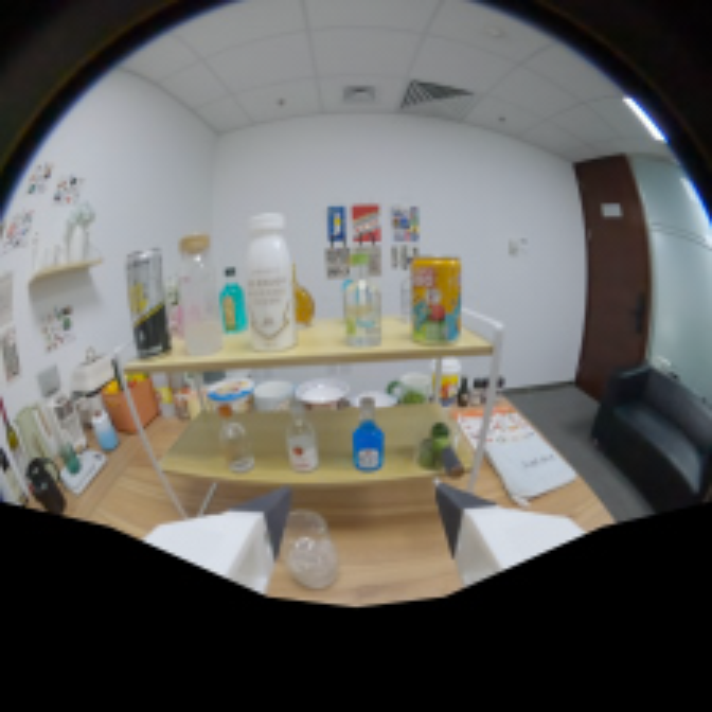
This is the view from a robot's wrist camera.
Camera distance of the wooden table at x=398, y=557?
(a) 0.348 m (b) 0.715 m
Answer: a
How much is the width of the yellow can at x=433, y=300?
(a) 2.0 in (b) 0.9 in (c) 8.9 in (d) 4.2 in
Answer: a
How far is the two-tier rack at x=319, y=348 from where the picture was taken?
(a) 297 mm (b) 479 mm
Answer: a
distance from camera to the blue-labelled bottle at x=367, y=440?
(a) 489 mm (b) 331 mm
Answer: b
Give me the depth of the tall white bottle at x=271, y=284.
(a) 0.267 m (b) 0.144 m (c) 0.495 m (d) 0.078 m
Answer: a
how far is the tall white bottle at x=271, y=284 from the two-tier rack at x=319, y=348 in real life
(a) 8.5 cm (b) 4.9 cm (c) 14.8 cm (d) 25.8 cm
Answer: a
